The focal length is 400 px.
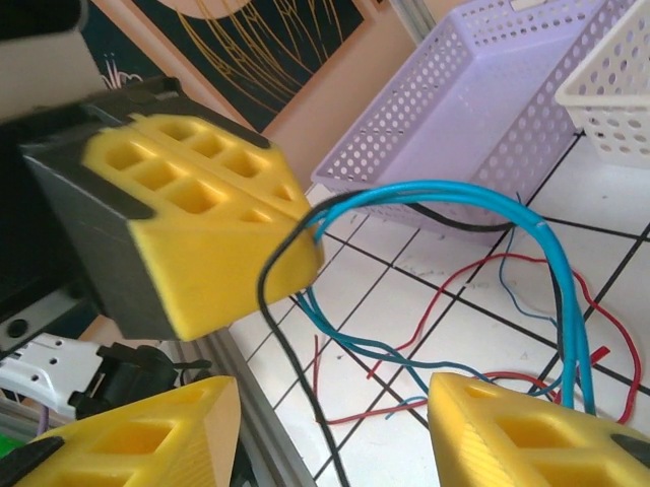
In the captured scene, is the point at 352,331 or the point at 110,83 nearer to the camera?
the point at 352,331

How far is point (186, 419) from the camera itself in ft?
0.23

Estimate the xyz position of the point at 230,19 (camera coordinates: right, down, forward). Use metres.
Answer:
(-0.157, -0.379, 0.661)

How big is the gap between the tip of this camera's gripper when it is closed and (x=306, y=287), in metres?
0.03

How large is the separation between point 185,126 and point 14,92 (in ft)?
0.15

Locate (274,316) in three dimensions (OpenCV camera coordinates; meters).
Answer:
(-0.066, 0.090, 0.530)

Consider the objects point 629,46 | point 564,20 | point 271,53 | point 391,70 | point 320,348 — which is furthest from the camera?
point 391,70

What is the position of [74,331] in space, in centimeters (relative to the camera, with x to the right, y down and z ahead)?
(-41.5, 13.9, 66.0)

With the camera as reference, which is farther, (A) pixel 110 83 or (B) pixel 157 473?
(A) pixel 110 83

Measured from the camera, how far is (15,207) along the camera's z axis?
106 mm

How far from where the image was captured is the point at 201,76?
0.66 meters

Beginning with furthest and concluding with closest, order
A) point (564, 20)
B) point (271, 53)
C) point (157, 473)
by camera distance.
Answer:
point (271, 53) > point (564, 20) > point (157, 473)

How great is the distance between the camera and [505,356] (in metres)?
0.29

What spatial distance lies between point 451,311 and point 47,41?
32.6cm

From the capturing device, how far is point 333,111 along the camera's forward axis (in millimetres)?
781

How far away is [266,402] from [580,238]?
339mm

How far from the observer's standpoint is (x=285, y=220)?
93mm

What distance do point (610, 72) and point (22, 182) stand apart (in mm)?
398

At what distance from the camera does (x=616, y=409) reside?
0.23 metres

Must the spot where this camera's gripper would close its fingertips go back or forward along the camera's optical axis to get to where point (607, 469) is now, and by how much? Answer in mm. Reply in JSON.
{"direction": "back", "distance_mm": 36}

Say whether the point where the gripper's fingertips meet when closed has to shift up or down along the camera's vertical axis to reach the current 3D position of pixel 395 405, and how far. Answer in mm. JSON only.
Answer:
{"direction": "down", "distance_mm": 96}

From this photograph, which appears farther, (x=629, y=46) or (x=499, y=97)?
(x=499, y=97)

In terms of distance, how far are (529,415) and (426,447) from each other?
251mm

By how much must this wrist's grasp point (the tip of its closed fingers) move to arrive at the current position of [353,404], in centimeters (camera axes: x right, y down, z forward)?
(2.4, 10.6, 26.5)

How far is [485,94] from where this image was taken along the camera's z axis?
0.52 metres

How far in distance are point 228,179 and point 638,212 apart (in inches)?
12.75

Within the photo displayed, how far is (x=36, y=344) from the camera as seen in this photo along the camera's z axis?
1.196ft
